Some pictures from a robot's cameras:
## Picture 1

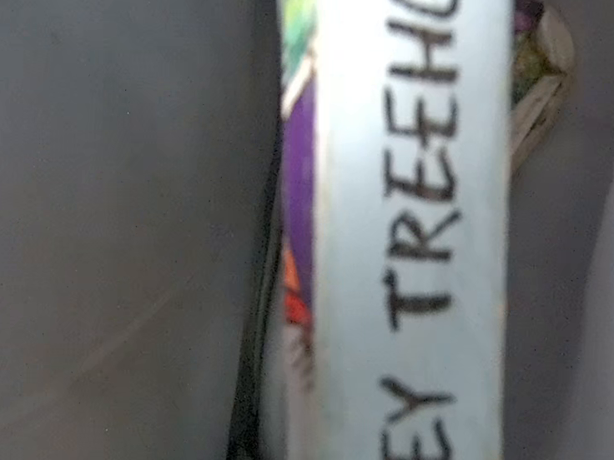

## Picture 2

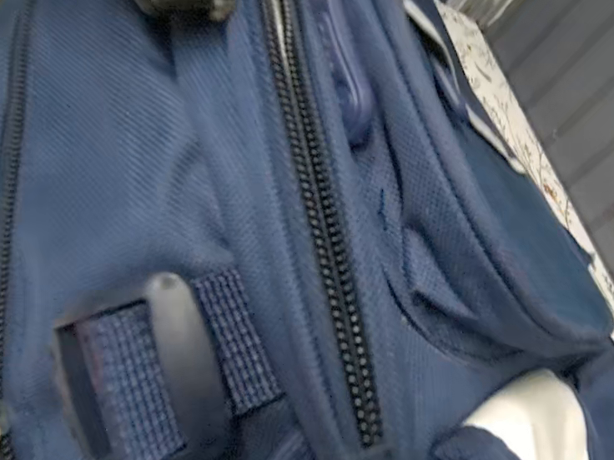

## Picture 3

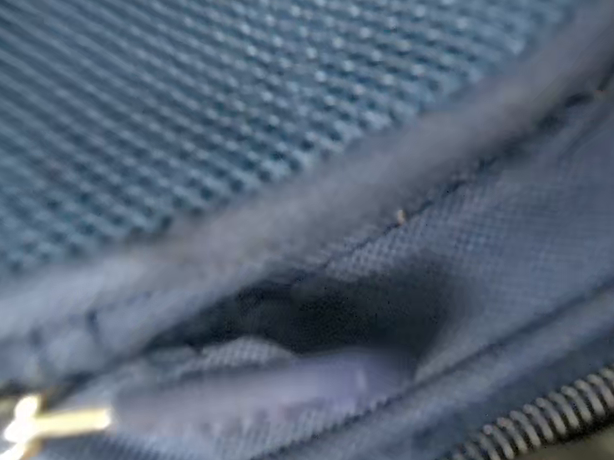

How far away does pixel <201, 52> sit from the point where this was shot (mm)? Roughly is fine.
60
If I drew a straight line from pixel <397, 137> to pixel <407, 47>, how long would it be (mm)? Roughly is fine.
8
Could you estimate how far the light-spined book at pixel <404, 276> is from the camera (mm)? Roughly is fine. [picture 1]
52
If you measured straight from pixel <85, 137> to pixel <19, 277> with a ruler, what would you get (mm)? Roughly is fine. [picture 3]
14
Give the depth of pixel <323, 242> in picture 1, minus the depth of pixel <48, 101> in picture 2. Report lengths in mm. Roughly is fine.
-88
